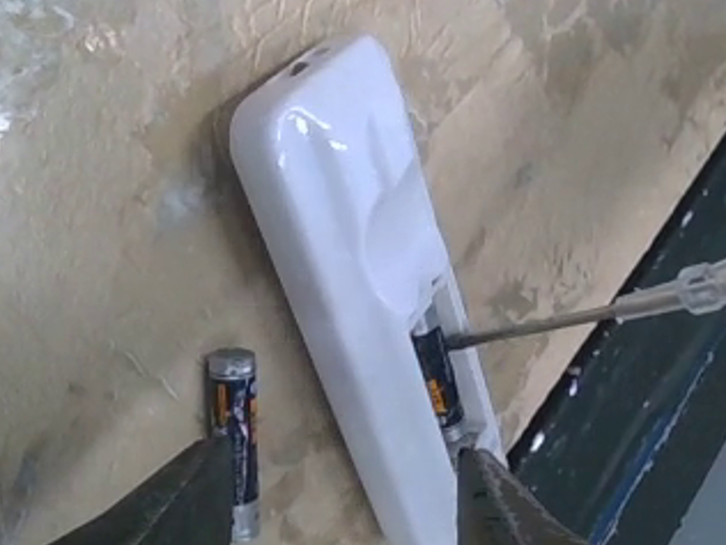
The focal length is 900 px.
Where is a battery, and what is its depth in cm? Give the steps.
Position in the image: (230, 364)
Edges: (230, 348), (235, 541)
Size in pixels = √((235 - 230)² + (541 - 348)²) = 193 px
True size ≈ 4.2 cm
Distance from the camera = focal length × true size / size in pixels = 900 × 4.2 / 193 = 19.6 cm
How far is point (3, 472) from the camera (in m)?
0.162
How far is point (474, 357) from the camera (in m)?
0.237
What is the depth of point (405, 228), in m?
0.200
